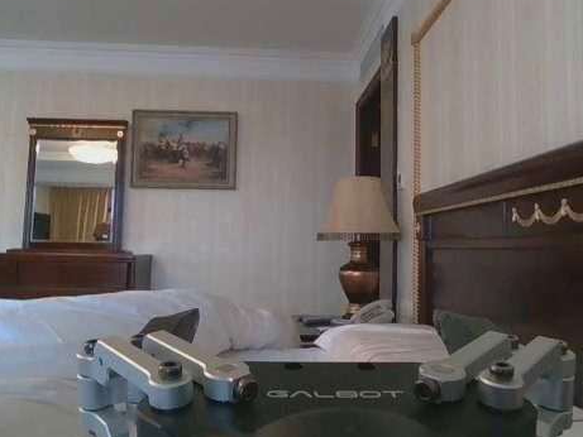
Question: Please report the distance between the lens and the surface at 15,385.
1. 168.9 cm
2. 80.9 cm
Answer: 2. 80.9 cm

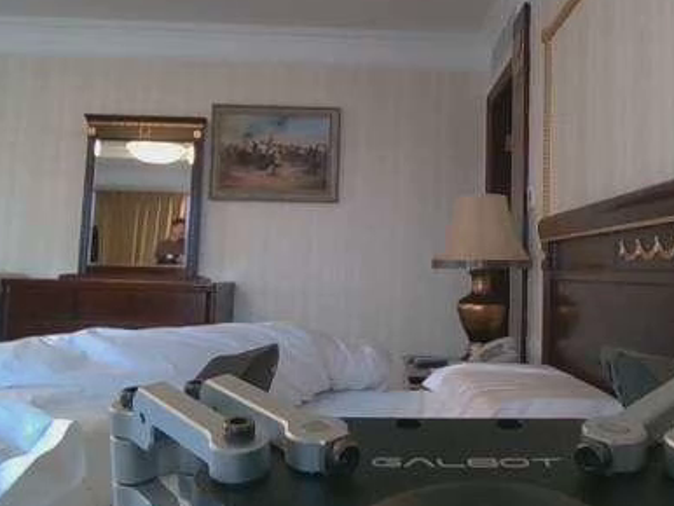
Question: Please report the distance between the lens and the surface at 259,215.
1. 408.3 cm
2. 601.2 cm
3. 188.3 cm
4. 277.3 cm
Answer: 1. 408.3 cm

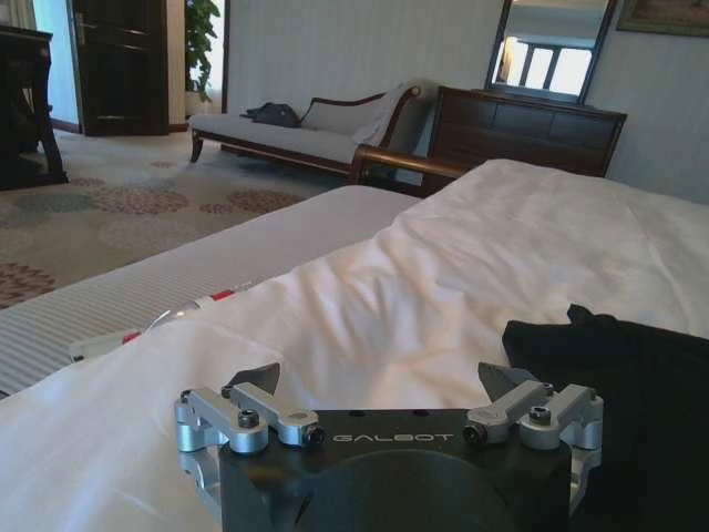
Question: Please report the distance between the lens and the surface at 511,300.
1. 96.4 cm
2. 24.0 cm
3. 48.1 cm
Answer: 3. 48.1 cm

